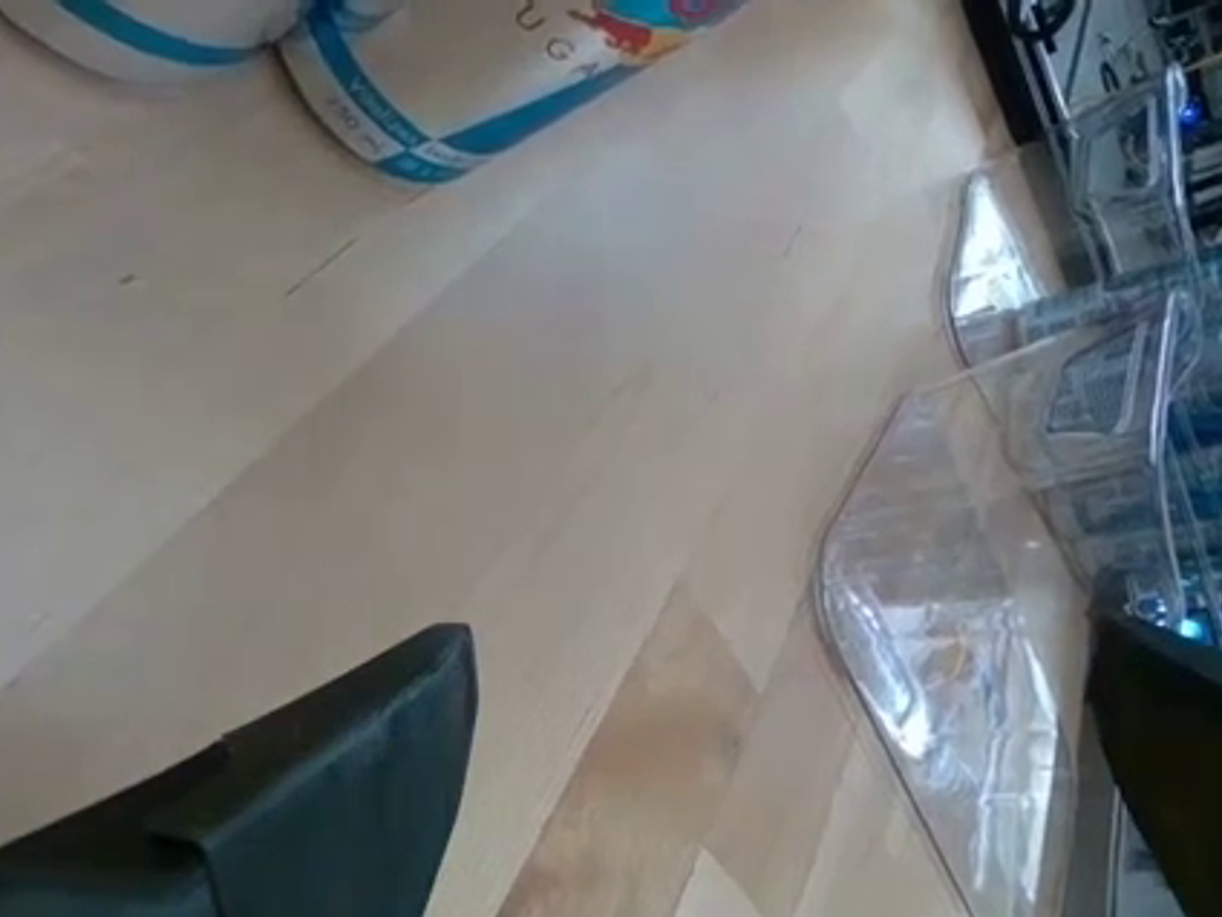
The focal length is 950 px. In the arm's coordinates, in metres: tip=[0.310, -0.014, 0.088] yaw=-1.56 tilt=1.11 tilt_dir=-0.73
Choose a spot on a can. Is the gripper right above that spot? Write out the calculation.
Can: pixel (436, 87)
Going straight down, the gripper lands at: (313, 740)
Error right in the picture ≈ -0.016 m (measured parallel to the ground, though from here the point appears right of the landing spot)
Error up in the picture ≈ 0.110 m
Picture right, in the arm's axes = (cos(yaw), sin(yaw)) = (cos(-1.56), sin(-1.56)) = (0.011, -1.000)
Picture up, in the arm's axes = (-sin(yaw), cos(yaw)) = (1.000, 0.011)
Move = error right × picture right + error up × picture up = -0.016 × (0.011, -1.000) + 0.110 × (1.000, 0.011) = (0.110, 0.017) m
New position = tip + move = (0.310, -0.014) + (0.110, 0.017) = (0.420, 0.003) m
Length of the move = √(0.110² + 0.017²) = 0.111 m
Lined up (within 0.02 m)? 0.111 ≥ 0.02, so no
